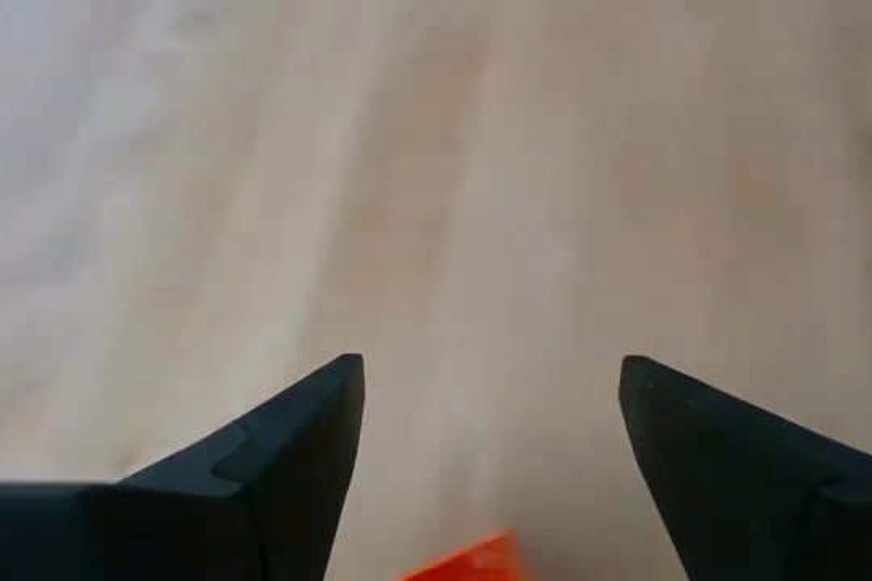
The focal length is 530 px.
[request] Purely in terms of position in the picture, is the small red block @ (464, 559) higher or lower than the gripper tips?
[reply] Lower
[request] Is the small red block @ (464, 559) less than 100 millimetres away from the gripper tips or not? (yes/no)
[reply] Yes
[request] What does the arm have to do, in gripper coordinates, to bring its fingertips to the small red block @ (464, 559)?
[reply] Left 4 millimetres, down 68 millimetres, forward 20 millimetres
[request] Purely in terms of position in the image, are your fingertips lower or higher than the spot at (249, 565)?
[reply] Higher
